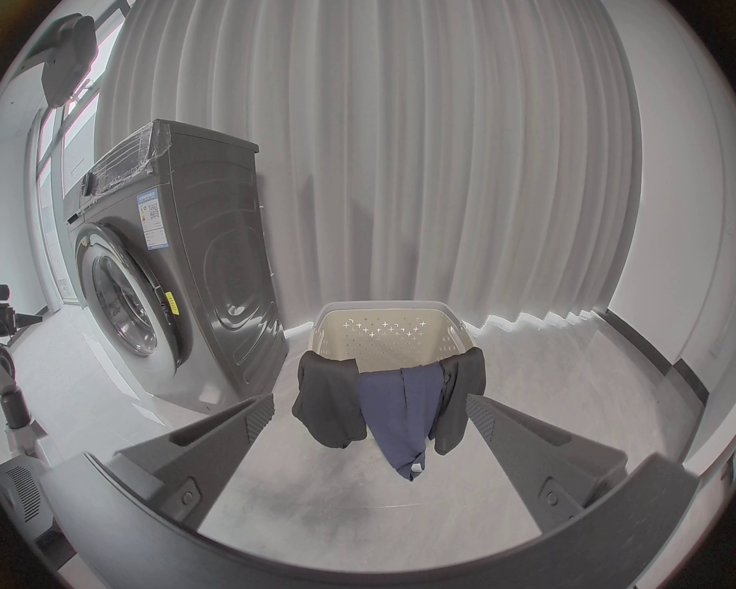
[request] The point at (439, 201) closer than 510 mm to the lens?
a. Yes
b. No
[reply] b.
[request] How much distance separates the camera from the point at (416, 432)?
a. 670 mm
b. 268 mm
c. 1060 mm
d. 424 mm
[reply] d.
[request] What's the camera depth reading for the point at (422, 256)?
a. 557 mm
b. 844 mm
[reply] b.
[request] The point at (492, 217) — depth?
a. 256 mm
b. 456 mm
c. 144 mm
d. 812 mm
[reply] d.
